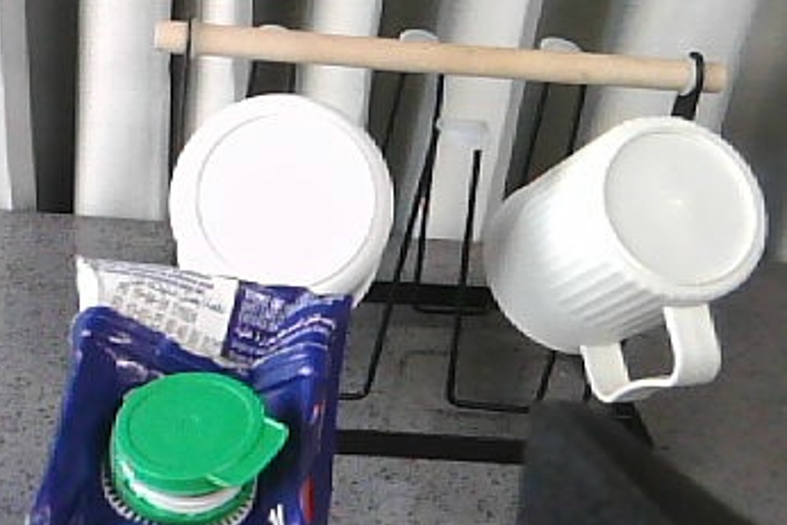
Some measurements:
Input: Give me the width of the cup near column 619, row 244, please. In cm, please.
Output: About 11.0cm.
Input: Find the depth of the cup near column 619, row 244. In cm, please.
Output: Estimated at 41.6cm.
